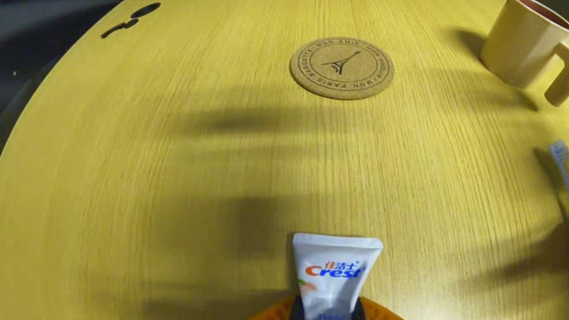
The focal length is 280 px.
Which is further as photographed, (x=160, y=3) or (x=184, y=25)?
(x=160, y=3)

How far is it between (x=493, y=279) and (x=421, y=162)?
10.9 centimetres

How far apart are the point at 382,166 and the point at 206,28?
0.915 feet

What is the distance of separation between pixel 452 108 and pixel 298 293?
0.673 ft

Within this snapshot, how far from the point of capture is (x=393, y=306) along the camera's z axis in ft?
0.424

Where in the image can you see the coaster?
[340,68]

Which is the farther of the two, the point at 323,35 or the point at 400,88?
the point at 323,35

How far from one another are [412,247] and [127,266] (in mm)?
189

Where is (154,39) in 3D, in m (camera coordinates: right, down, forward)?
(-0.175, -0.179, 0.304)

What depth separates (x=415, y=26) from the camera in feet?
0.924

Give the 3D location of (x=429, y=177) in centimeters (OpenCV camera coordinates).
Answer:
(10.1, 1.3, 17.4)

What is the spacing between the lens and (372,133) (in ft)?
0.644

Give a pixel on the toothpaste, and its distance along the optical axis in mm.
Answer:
[333, 297], 115 mm

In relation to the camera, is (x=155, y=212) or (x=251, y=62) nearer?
(x=155, y=212)

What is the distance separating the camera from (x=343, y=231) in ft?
0.515

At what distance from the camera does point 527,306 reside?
4.26 inches

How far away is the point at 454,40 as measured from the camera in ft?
0.867

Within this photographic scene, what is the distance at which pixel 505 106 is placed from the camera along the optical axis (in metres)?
0.201

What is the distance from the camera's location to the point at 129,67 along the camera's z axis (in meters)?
0.275
